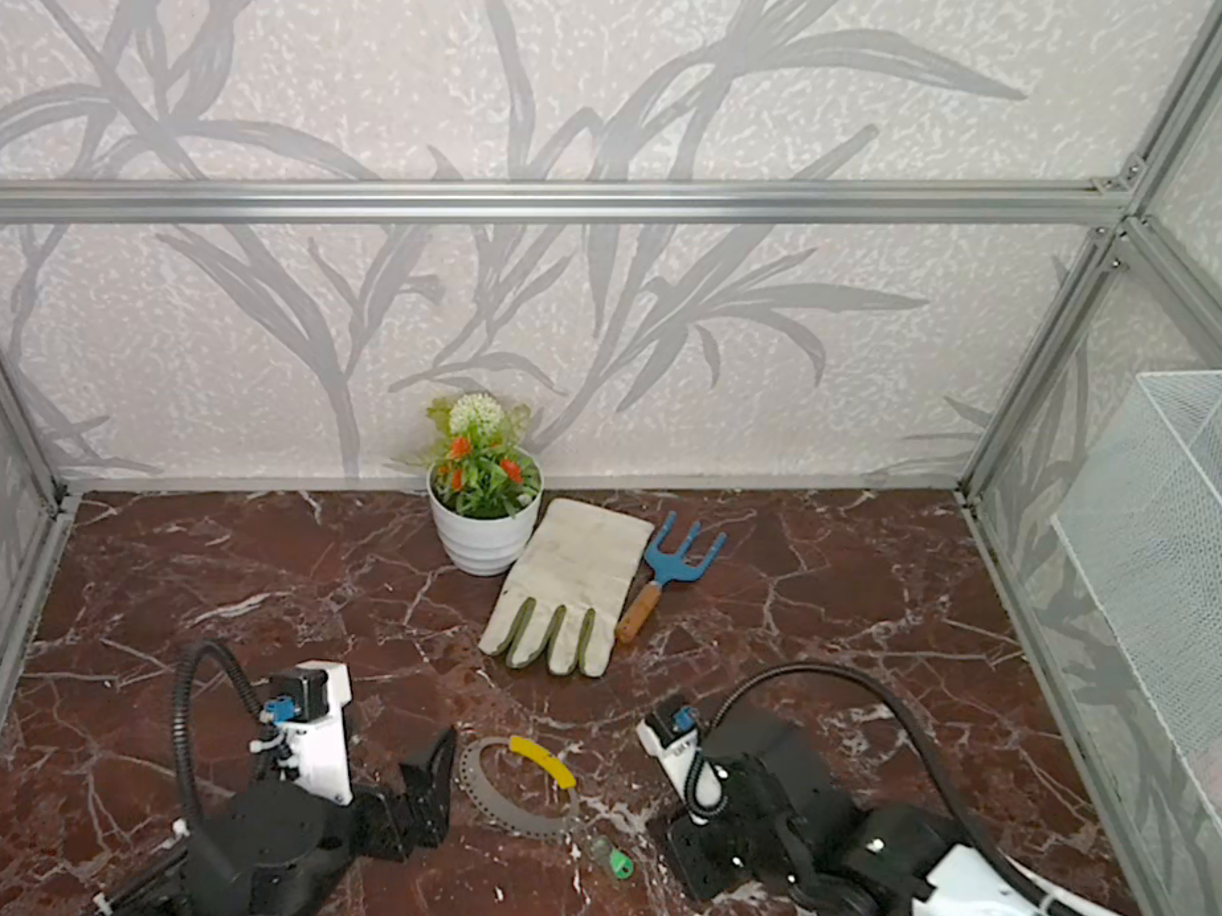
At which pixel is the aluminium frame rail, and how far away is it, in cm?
(1045, 205), 97.9 cm
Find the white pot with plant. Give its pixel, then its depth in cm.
(486, 486), 103.4 cm
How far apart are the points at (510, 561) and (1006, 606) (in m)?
0.59
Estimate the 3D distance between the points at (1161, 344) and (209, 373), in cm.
101.7
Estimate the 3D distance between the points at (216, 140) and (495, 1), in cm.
29.5
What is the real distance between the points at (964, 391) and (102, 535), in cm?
106.9
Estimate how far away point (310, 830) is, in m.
0.55
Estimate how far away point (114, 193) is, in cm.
96.3
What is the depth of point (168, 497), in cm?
124.8
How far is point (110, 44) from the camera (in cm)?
87.3
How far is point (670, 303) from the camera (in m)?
1.09
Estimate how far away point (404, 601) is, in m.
1.13
